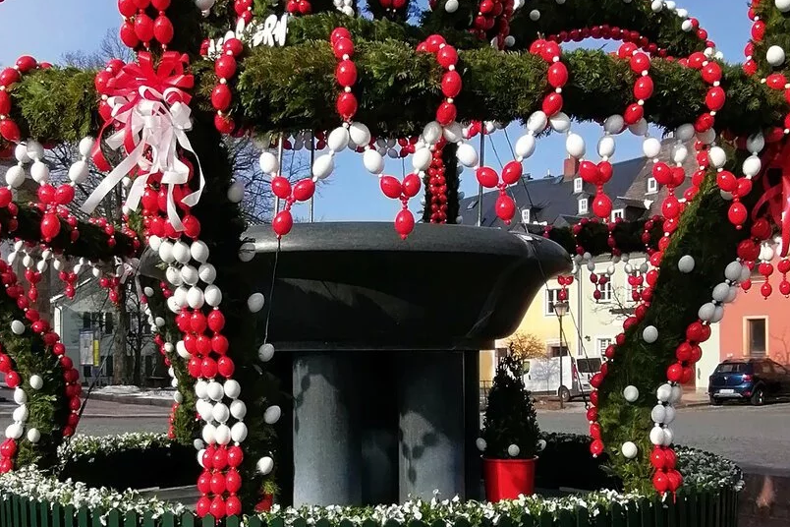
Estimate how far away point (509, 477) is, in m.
6.168
